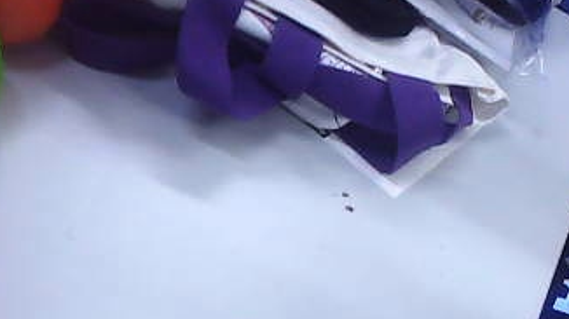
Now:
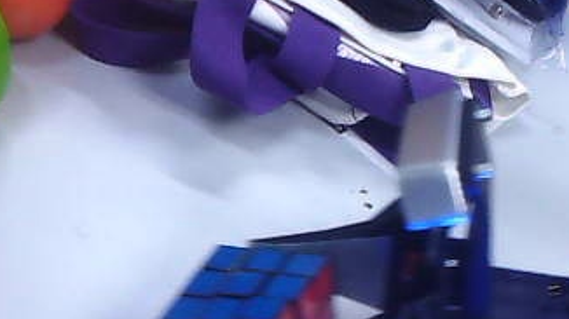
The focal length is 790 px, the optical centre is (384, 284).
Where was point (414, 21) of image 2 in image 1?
[397, 28]
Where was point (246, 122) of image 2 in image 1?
[233, 127]
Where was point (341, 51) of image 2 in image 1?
[324, 59]
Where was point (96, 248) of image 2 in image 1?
[85, 251]
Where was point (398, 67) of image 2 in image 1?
[380, 74]
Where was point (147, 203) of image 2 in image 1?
[135, 206]
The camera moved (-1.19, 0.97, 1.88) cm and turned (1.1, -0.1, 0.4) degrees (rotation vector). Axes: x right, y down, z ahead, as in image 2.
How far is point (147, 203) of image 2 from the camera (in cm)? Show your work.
Same point in image 1: (135, 206)
Lens distortion: small
With the camera's turn undone = (135, 206) rotated by (-1.1, 0.1, -0.4) degrees = (136, 223)
Parallax in y = 223 - 203 = 20 px
Pixels from centre = 223 - 284 = -61 px
Depth = (focal length × move down - pixels from centre × move ahead) / parallax = (790 × 0.97 - (-61) × 1.88) / 20 = (766.3 - (-114.68)) / 20 = 880.98 / 20 = 44.0 cm
